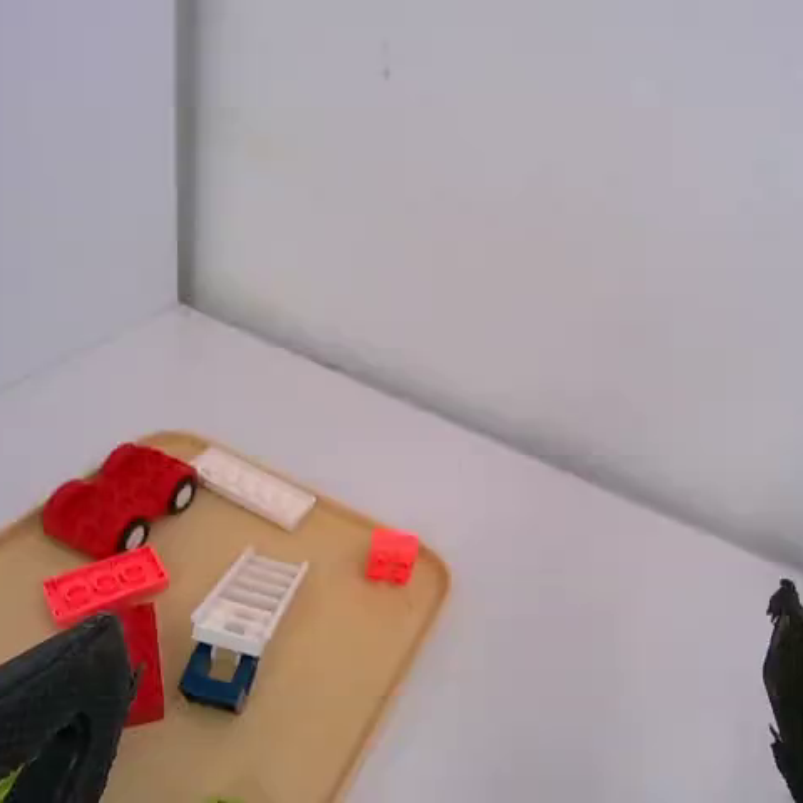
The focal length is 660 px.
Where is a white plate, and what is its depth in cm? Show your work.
Position in the image: (253, 485)
Edges: (193, 458), (305, 515)
Span in pixels = sqrt((305 - 193)**2 + (515 - 458)**2) = 126 px
Real span ~ 9.9 cm
Distance = focal length * real span / span in pixels = 660 * 9.9 / 126 = 51.9 cm
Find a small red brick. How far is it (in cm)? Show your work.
Position in the image: (392, 557)
Edges: (388, 582), (397, 529)
Span in pixels = sqrt((397 - 388)**2 + (582 - 529)**2) = 54 px
Real span ~ 3.7 cm
Distance = focal length * real span / span in pixels = 660 * 3.7 / 54 = 45.2 cm
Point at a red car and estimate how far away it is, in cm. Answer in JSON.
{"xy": [121, 499], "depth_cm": 42.9}
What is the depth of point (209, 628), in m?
0.35
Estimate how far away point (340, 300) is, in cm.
66.0
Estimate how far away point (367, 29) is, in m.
0.53
